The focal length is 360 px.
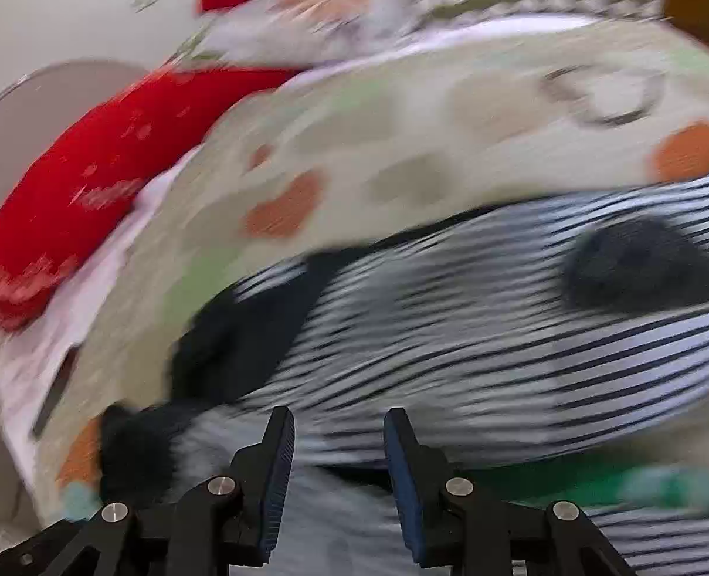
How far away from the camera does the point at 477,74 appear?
309 millimetres

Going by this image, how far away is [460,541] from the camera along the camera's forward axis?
5.9 centimetres

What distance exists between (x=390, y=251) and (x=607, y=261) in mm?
114

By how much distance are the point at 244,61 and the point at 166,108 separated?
16.6 cm

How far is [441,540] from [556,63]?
1.299 ft

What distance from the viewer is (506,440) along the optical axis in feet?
0.397

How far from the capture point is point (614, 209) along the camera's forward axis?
16.0 centimetres

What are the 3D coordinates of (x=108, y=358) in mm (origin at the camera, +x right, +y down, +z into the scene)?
(-279, 74, 334)

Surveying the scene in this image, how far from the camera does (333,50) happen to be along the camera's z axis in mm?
494

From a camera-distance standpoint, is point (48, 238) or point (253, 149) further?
point (48, 238)

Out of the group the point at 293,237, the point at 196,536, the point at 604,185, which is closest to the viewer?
the point at 196,536

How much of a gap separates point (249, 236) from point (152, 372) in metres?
0.151

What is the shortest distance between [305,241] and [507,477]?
21.4cm

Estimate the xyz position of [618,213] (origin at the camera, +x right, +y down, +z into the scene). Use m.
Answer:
(0.145, -0.045, 0.157)

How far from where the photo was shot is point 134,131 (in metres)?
0.533

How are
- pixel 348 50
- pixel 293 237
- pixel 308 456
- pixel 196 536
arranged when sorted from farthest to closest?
pixel 348 50
pixel 293 237
pixel 308 456
pixel 196 536

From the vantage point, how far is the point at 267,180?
366 mm

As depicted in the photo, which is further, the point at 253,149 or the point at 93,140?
the point at 93,140

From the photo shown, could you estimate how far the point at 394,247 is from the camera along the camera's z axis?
0.614 ft

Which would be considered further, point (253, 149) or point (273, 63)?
point (273, 63)

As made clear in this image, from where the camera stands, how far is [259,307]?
0.221m

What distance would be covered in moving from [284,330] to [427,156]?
0.174 metres

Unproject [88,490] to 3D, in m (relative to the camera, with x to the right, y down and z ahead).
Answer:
(-0.245, 0.181, 0.225)
